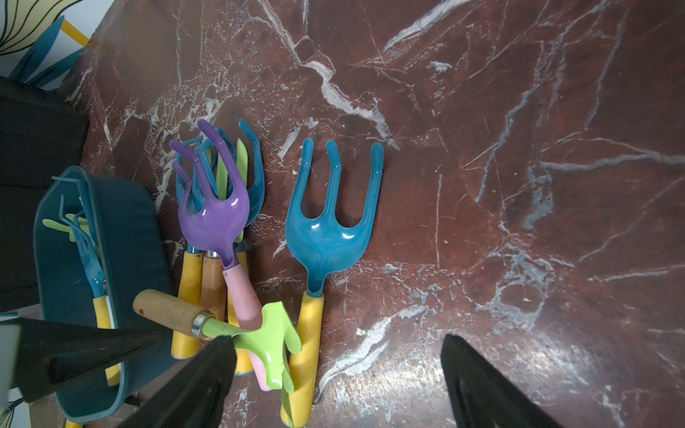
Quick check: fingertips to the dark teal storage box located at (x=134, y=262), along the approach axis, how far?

14.0 centimeters

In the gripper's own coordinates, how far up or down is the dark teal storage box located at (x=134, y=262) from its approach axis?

down 7.2 centimeters

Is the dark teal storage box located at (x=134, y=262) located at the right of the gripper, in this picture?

no

